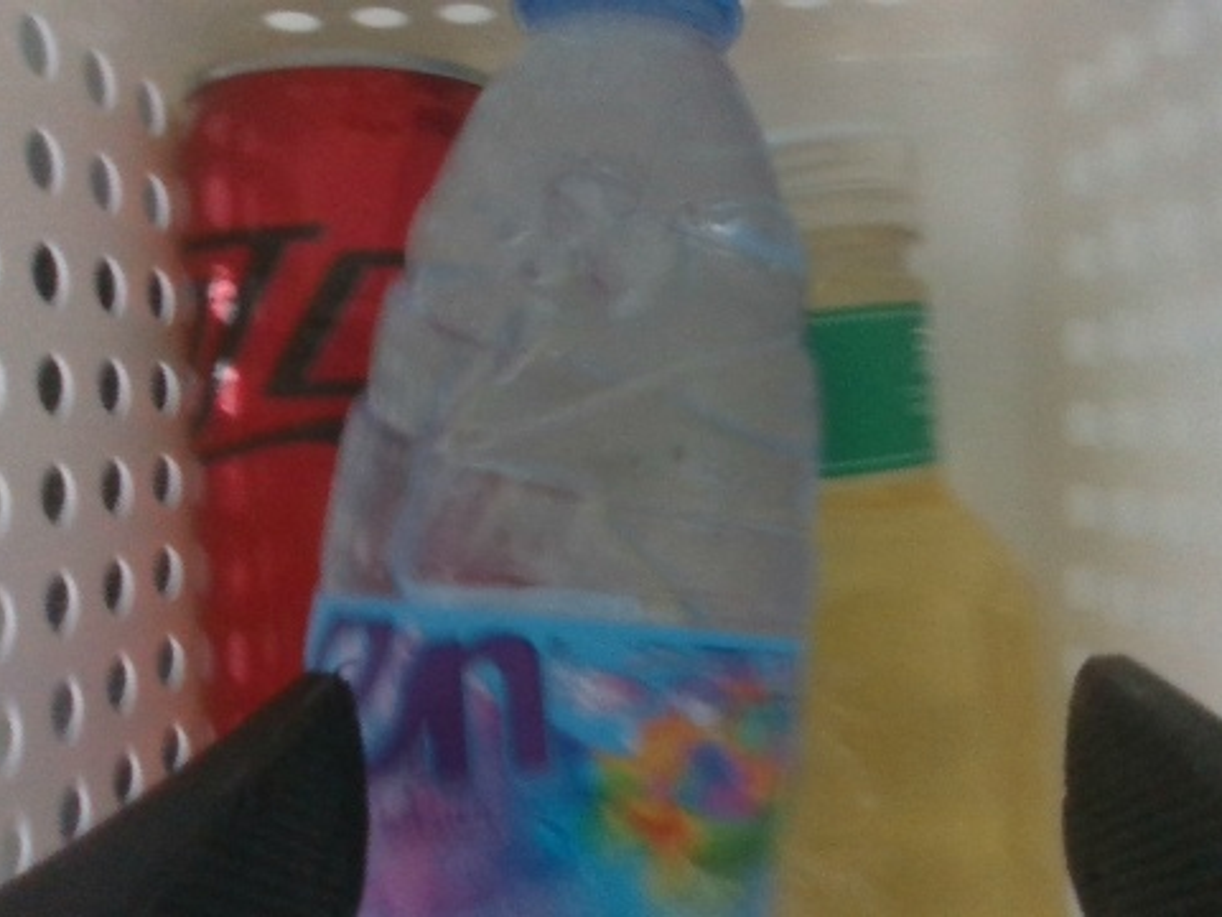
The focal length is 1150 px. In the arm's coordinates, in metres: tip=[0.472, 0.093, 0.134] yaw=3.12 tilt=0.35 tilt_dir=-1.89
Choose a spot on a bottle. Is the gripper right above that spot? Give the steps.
Bottle: pixel (561, 622)
Where the gripper would land: (675, 665)
Gap right in the picture ≈ -0.015 m
Gap up in the picture ≈ 0.007 m
Picture right, in the arm's axes = (cos(yaw), sin(yaw)) = (cos(3.12), sin(3.12)) = (-1.000, 0.022)
Picture up, in the arm's axes = (-sin(yaw), cos(yaw)) = (-0.022, -1.000)
Move = gap right × picture right + gap up × picture up = -0.015 × (-1.000, 0.022) + 0.007 × (-0.022, -1.000) = (0.015, -0.007) m
Goal = tip + move = (0.472, 0.093) + (0.015, -0.007) = (0.487, 0.086) m
Length of the move = √(0.015² + (-0.007)²) = 0.017 m
Lined up (within 0.02 m)? 0.017 < 0.02, so yes
